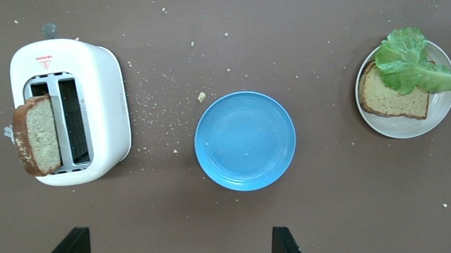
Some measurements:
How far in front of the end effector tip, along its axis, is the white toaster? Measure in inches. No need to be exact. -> 12 in
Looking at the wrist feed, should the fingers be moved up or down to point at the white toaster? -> Up
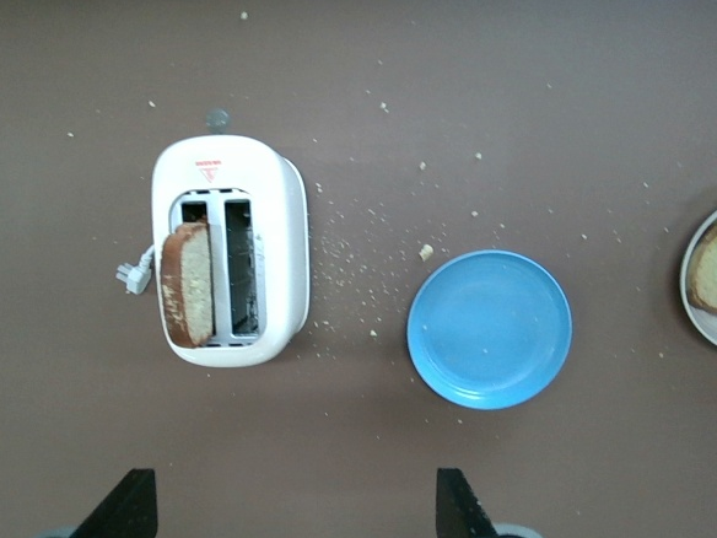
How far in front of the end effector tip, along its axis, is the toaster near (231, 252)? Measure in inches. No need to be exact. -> 12 in
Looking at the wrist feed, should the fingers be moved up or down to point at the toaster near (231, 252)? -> Up
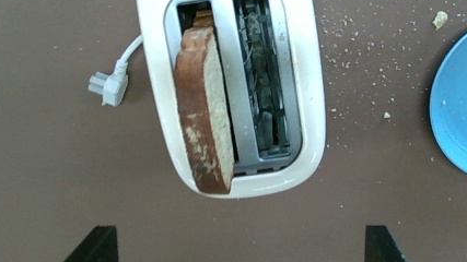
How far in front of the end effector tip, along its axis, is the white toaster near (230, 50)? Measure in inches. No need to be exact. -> 6 in
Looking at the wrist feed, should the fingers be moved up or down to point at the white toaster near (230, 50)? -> Up
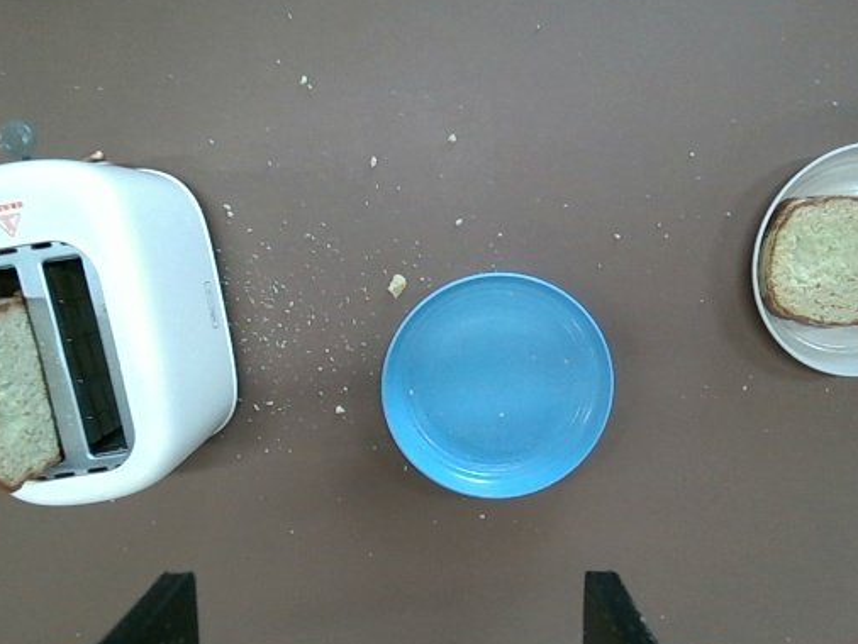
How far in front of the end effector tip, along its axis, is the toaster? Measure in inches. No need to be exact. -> 10 in
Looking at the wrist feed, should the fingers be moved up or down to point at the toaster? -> Up
